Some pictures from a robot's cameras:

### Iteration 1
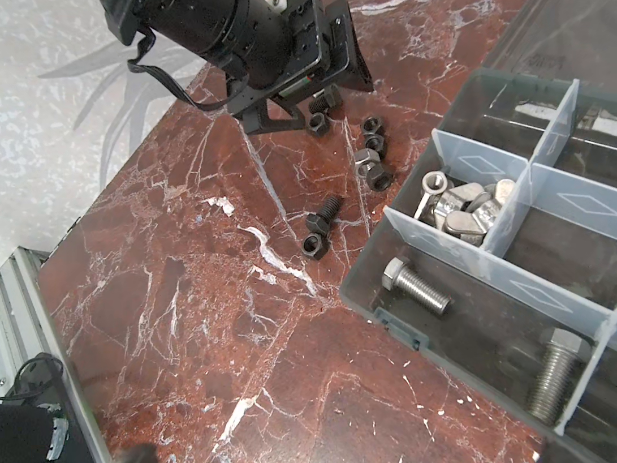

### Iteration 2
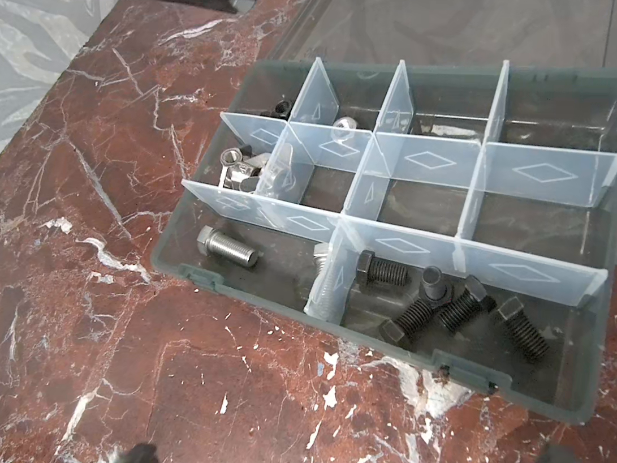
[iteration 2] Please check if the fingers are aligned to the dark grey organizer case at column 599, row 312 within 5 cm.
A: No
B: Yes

A

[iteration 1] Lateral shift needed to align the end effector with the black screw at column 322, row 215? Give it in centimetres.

1.5 cm left.

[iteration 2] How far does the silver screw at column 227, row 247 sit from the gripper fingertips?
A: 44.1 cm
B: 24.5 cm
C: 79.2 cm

B

